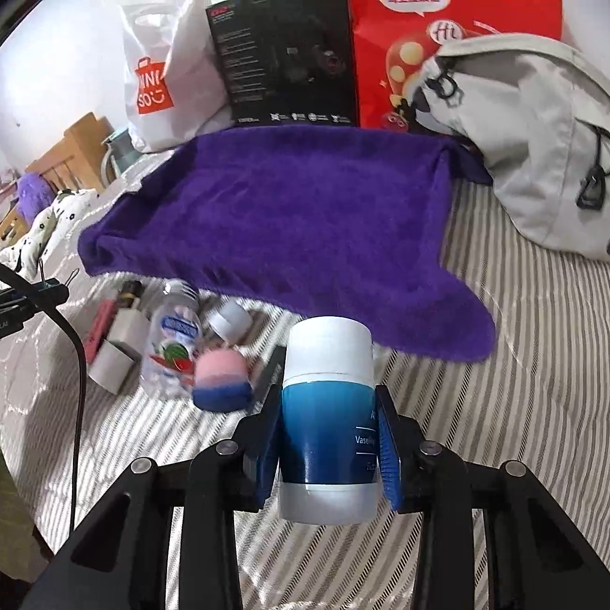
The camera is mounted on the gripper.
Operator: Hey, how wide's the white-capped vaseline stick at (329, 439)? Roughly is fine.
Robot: about 3 cm
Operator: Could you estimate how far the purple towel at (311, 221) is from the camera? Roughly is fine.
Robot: about 23 cm
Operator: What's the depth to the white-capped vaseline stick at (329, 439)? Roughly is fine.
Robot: about 8 cm
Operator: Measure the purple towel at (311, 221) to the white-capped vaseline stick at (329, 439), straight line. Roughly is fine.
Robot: about 19 cm
